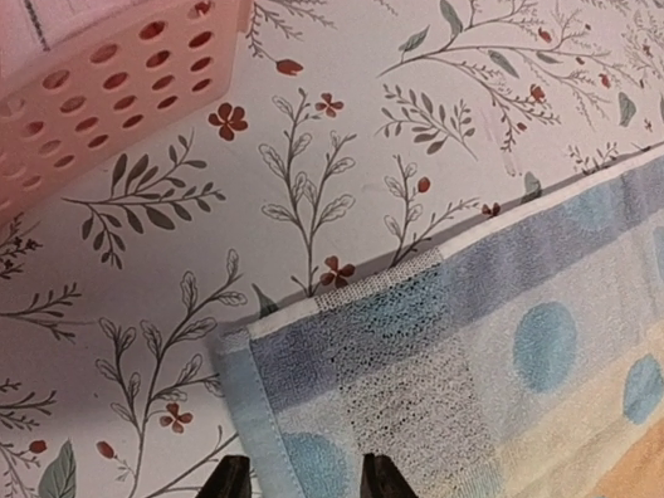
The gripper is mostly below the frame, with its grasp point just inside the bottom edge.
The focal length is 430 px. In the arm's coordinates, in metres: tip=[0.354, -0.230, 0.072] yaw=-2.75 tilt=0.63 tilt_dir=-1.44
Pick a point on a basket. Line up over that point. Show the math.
Basket: pixel (154, 62)
Going straight down, the gripper lands at: (275, 416)
Error right in the picture ≈ -0.046 m
Error up in the picture ≈ 0.115 m
Picture right, in the arm's axes = (cos(yaw), sin(yaw)) = (cos(-2.75), sin(-2.75)) = (-0.924, -0.382)
Picture up, in the arm's axes = (-sin(yaw), cos(yaw)) = (0.382, -0.924)
Move = error right × picture right + error up × picture up = -0.046 × (-0.924, -0.382) + 0.115 × (0.382, -0.924) = (0.086, -0.089) m
Goal = tip + move = (0.354, -0.230) + (0.086, -0.089) = (0.440, -0.319) m
Distance to move = √(0.086² + (-0.089)²) = 0.124 m
Already lined up (within 0.02 m)? 0.124 ≥ 0.02, so no
